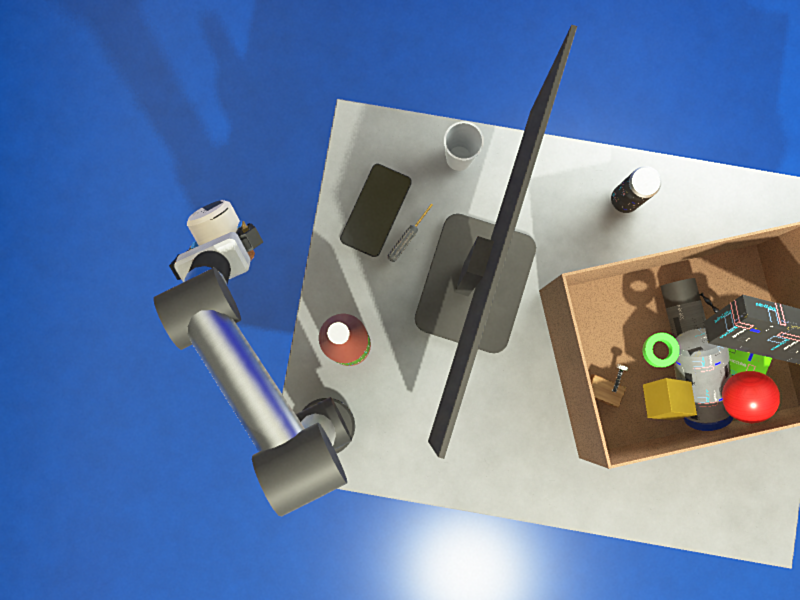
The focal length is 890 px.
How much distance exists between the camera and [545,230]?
5.214 ft

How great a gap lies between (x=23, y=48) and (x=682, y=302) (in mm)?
1796

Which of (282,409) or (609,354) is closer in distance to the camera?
(282,409)

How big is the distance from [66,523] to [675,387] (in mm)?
1549

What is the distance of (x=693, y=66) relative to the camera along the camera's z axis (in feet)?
7.634

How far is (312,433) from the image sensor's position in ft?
3.194

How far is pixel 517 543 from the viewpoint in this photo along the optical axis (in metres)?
2.199

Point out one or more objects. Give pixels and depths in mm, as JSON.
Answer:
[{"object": "box", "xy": [669, 399], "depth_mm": 1368}, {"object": "bottle", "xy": [344, 339], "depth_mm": 1266}]

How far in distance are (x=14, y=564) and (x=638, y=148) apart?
188.0cm

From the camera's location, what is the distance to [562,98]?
231.6cm

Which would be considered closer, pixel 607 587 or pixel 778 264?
pixel 778 264

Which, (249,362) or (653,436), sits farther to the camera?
(653,436)

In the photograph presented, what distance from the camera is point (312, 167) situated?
90.34 inches

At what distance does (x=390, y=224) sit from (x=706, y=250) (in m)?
0.536

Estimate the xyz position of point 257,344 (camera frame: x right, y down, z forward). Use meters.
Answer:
(-0.359, 0.112, 2.247)

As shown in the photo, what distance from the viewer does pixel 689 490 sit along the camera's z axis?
1.543m

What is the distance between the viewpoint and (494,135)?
160.7 cm

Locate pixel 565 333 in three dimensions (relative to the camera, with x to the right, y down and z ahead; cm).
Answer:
(26.5, 5.4, 143.0)
